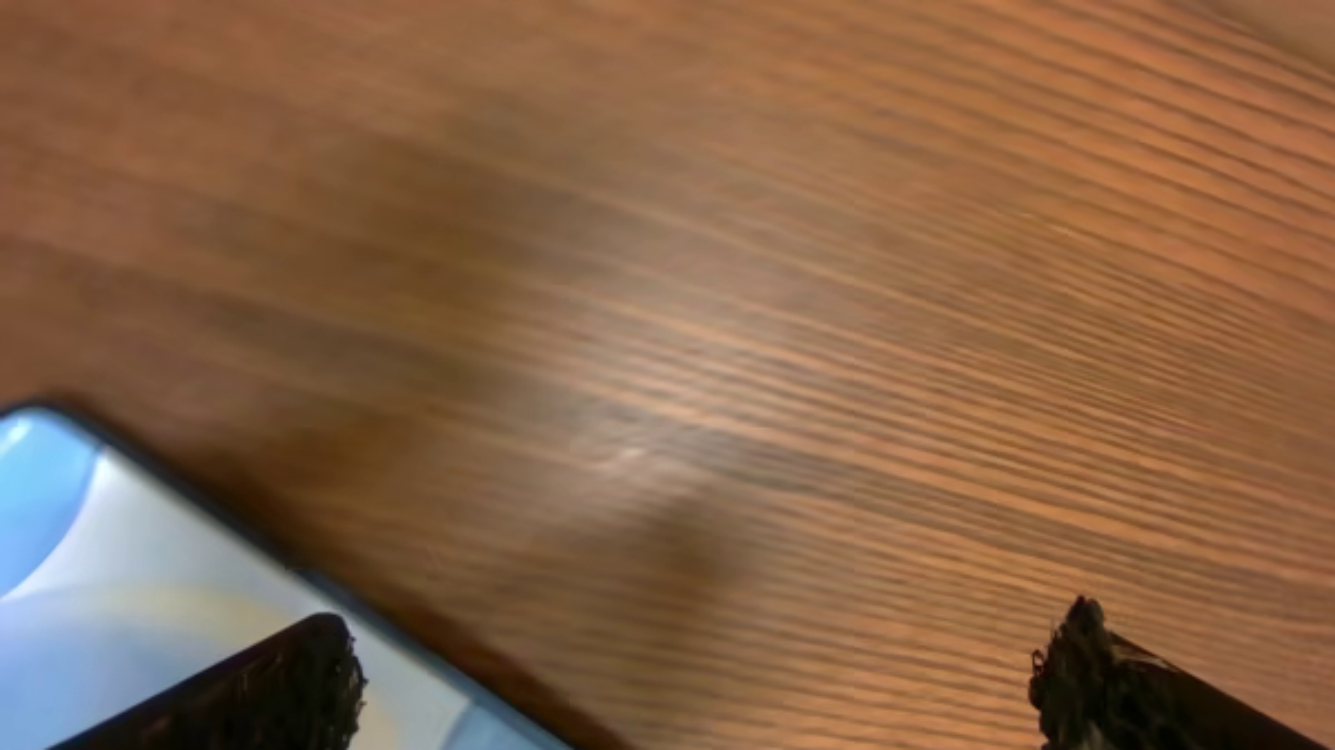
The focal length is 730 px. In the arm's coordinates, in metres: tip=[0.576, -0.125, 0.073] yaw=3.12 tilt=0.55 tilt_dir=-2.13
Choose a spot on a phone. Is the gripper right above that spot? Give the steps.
Phone: pixel (145, 586)
Spot straight below the gripper: (610, 548)
Offset right in the image: about -0.092 m
Offset up in the image: about -0.004 m
Image right, in the arm's axes = (cos(yaw), sin(yaw)) = (cos(3.12), sin(3.12)) = (-1.000, 0.022)
Image up, in the arm's axes = (-sin(yaw), cos(yaw)) = (-0.022, -1.000)
Move = offset right * image right + offset up * image up = -0.092 * (-1.000, 0.022) + (-0.004) * (-0.022, -1.000) = (0.092, 0.002) m
New position = tip + move = (0.576, -0.125) + (0.092, 0.002) = (0.668, -0.123) m
Distance to move = sqrt(0.092^2 + 0.002^2) = 0.092 m
Lined up (within 0.02 m)? 0.092 >= 0.02, so no
